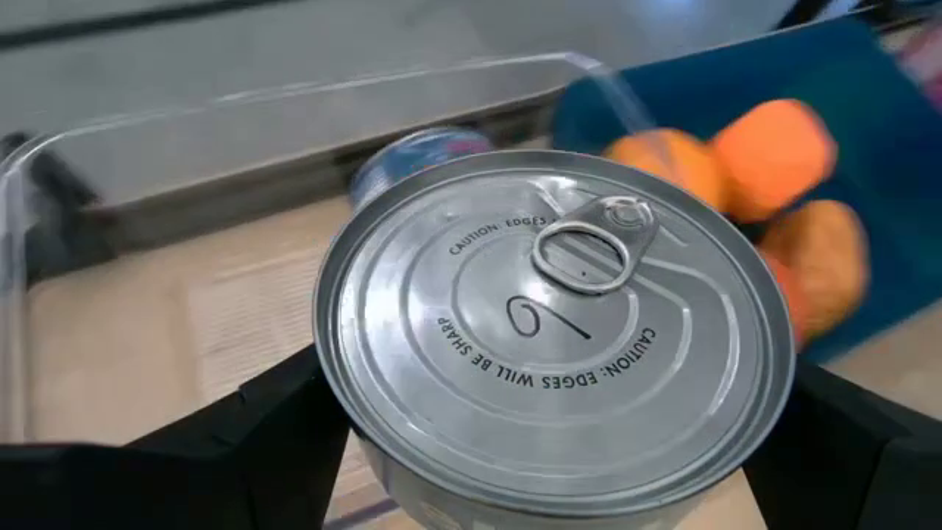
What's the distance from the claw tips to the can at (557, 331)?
3.2 cm
